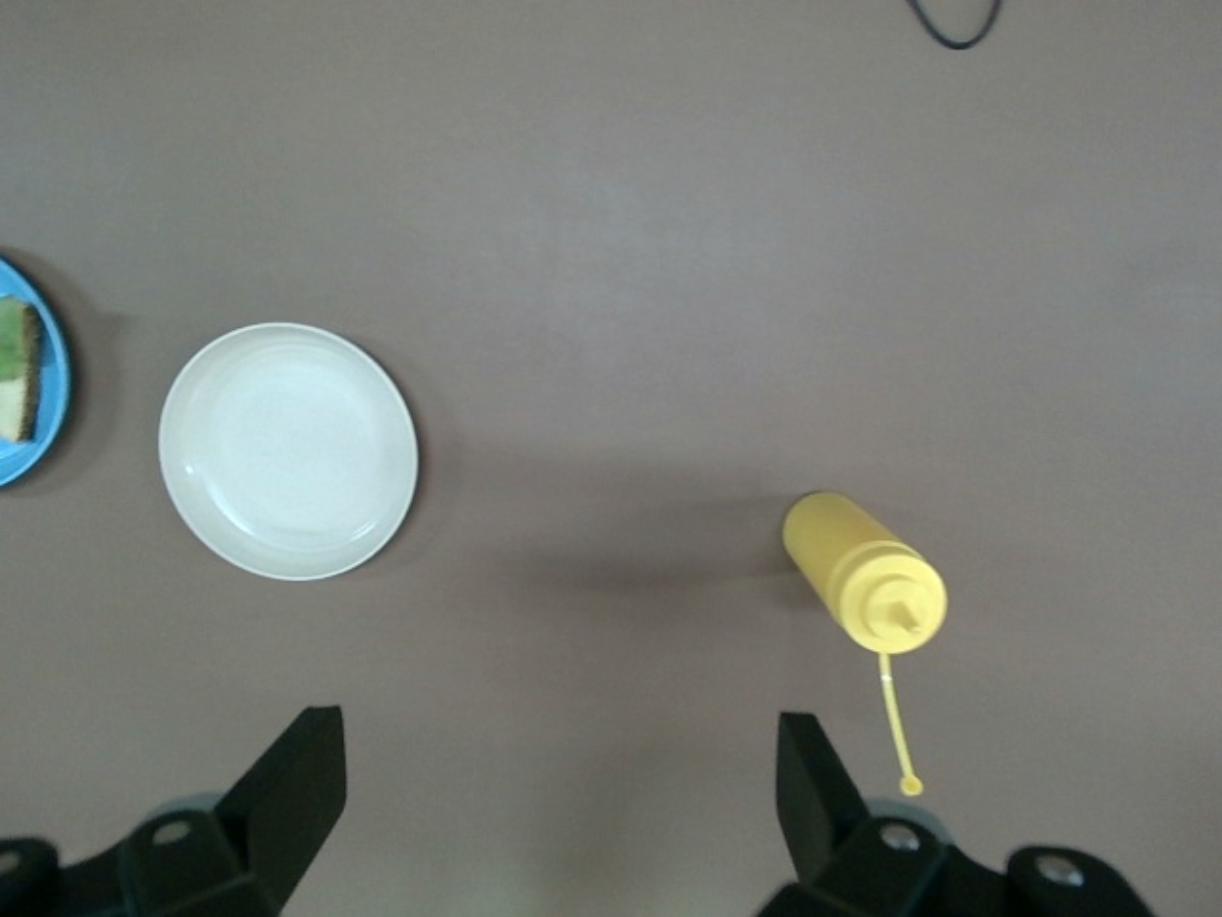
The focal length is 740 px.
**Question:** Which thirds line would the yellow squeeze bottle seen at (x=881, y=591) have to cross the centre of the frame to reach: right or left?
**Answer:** left

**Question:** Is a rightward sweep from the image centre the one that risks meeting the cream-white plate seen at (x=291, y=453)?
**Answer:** no

